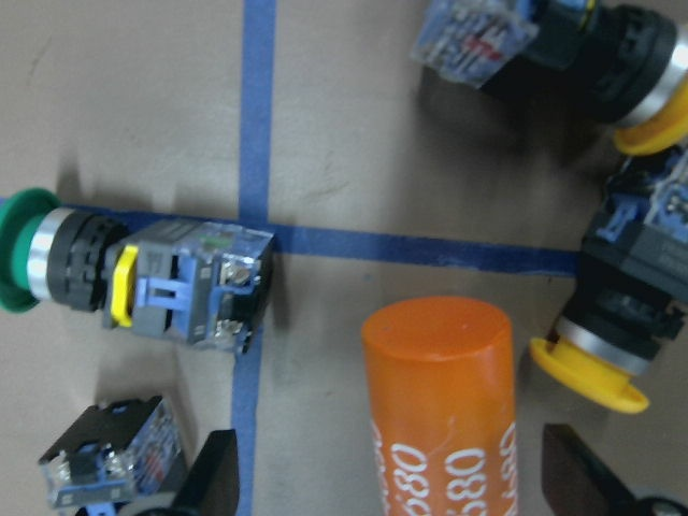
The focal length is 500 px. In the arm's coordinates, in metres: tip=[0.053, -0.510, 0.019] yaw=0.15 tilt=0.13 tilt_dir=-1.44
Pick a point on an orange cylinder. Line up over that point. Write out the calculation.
Orange cylinder: at (438, 352)
Going straight down, the gripper lands at: (385, 438)
Offset right in the picture ≈ 0.014 m
Offset up in the picture ≈ 0.035 m
Picture right, in the arm's axes = (cos(yaw), sin(yaw)) = (cos(0.15), sin(0.15)) = (0.989, 0.149)
Picture up, in the arm's axes = (-sin(yaw), cos(yaw)) = (-0.149, 0.989)
Move = offset right × picture right + offset up × picture up = 0.014 × (0.989, 0.149) + 0.035 × (-0.149, 0.989) = (0.009, 0.037) m
Goal = tip + move = (0.053, -0.510) + (0.009, 0.037) = (0.062, -0.473) m
Distance to move = √(0.009² + 0.037²) = 0.038 m
Lined up already (within 0.02 m)? 0.038 ≥ 0.02, so no
